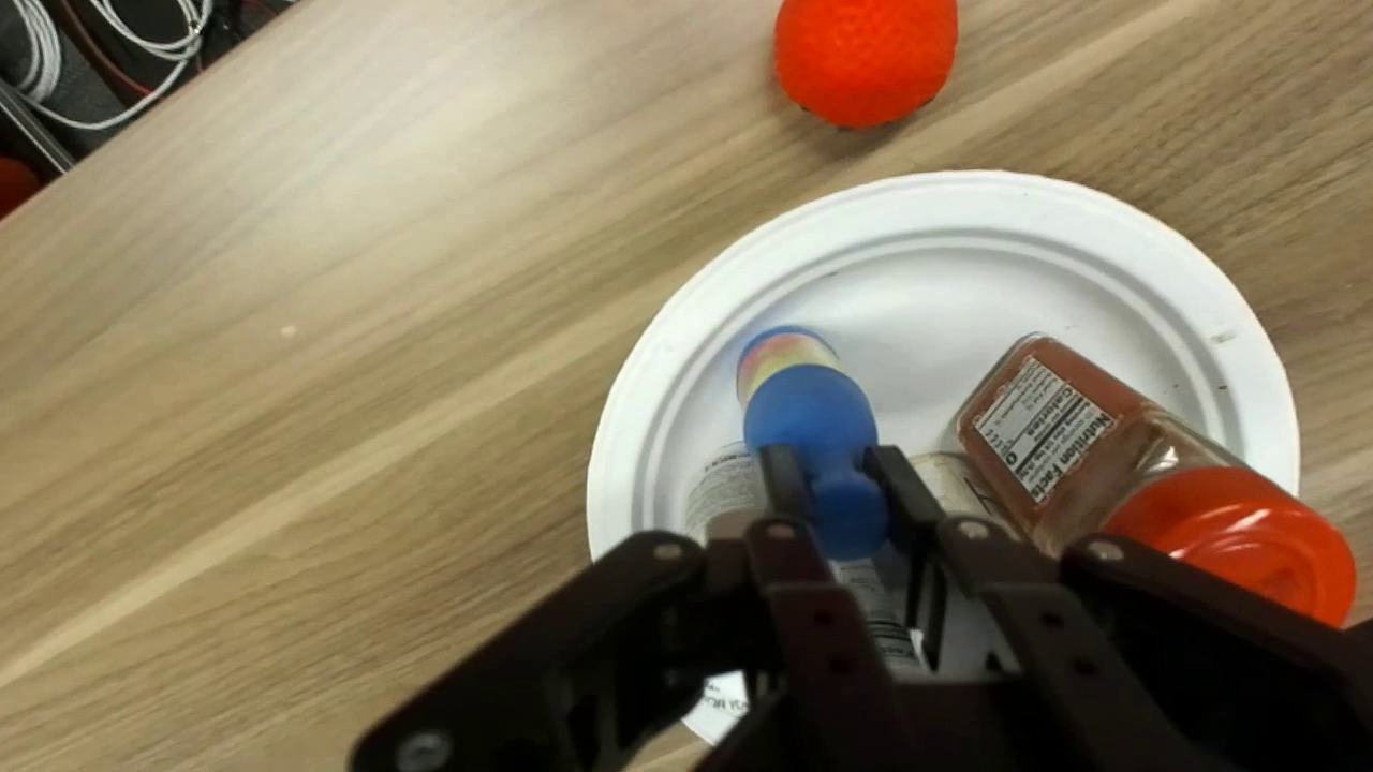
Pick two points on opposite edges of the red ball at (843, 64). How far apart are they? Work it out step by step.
True size ~ 4.3 cm
Edges: (774, 64), (951, 64)
Apparent size = 951 - 774 = 177 px
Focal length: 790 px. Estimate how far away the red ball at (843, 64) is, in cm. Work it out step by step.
Depth = focal length * true size / apparent size = 790 * 4.3 / 177 = 19.2 cm
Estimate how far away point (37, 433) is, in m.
0.274
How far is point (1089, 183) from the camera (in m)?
0.231
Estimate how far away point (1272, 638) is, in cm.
10.0
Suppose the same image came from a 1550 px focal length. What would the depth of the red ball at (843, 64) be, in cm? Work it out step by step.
Depth = focal length * true size / apparent size = 1550 * 4.3 / 177 = 37.7 cm
